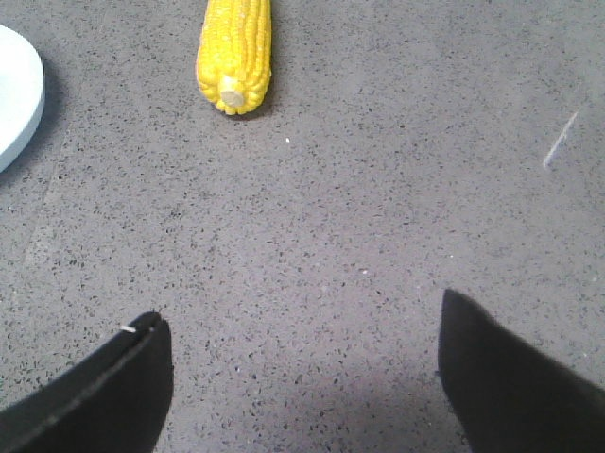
How far must the jaws travel forward to reach the level of the corn at (x=233, y=54)? Roughly is fine. Spell it out. -> Twenty-three centimetres.
side-to-side offset of the corn at (x=233, y=54) from fingertips
Roughly is fine. Spell it out. -> Left five centimetres.
The gripper tips — how far from the plate at (x=22, y=71)? Roughly is fine. Spell it out. -> Thirty-three centimetres.
